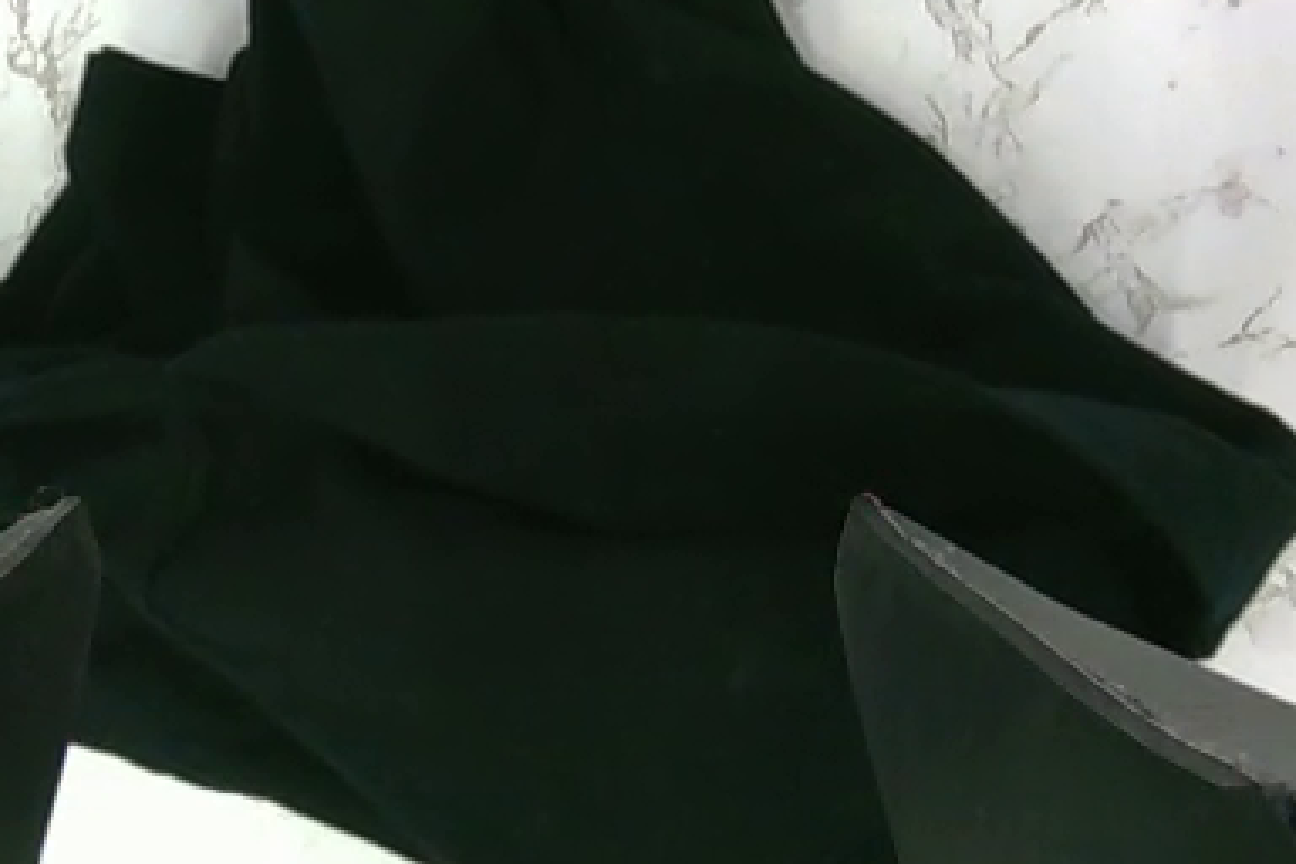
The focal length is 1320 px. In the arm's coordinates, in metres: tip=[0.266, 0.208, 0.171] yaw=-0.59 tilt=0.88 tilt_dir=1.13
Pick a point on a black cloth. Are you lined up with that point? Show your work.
Black cloth: pixel (467, 352)
Where the gripper would land if lowered vertically: (537, 495)
Offset right in the image ≈ -0.011 m
Offset up in the image ≈ 0.022 m
Image right, in the arm's axes = (cos(yaw), sin(yaw)) = (cos(-0.59), sin(-0.59)) = (0.831, -0.556)
Image up, in the arm's axes = (-sin(yaw), cos(yaw)) = (0.556, 0.831)
Move = offset right × image right + offset up × image up = -0.011 × (0.831, -0.556) + 0.022 × (0.556, 0.831) = (0.003, 0.024) m
Target = tip + move = (0.266, 0.208) + (0.003, 0.024) = (0.269, 0.232) m
Distance to move = √(0.003² + 0.024²) = 0.024 m
Lined up (within 0.02 m)? 0.024 ≥ 0.02, so no
